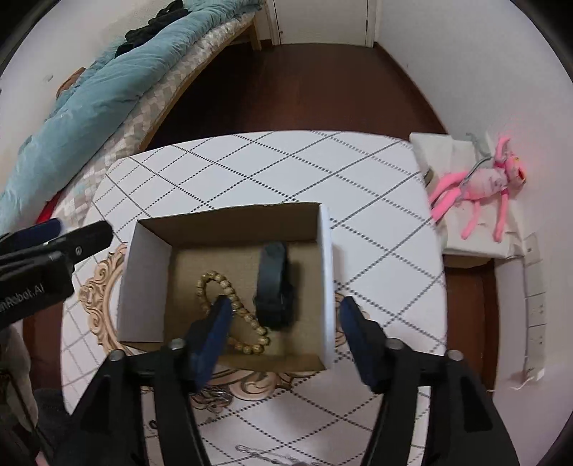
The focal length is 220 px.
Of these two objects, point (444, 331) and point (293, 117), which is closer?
point (444, 331)

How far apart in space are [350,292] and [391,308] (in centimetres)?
4.5

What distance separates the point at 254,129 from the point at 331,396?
100.9 cm

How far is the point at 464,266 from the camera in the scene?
1.619 ft

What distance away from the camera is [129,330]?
0.15 meters

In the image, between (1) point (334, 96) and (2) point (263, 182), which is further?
(1) point (334, 96)

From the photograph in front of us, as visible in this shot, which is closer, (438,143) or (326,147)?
(326,147)

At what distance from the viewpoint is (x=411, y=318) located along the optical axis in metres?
0.18

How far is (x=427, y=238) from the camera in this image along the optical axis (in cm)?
20.6

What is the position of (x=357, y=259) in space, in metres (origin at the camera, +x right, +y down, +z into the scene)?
(0.071, 0.015, 0.208)

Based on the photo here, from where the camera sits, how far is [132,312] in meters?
0.15

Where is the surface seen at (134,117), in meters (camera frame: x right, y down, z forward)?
(-0.372, -0.312, 0.382)

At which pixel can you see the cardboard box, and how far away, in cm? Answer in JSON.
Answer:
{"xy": [229, 222], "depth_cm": 18.1}

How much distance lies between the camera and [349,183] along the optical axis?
0.789 feet

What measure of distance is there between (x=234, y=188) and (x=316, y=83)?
3.861ft

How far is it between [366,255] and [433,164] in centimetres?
52.8

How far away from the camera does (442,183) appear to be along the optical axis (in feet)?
1.53

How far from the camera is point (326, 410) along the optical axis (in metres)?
0.16

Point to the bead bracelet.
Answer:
[249, 318]
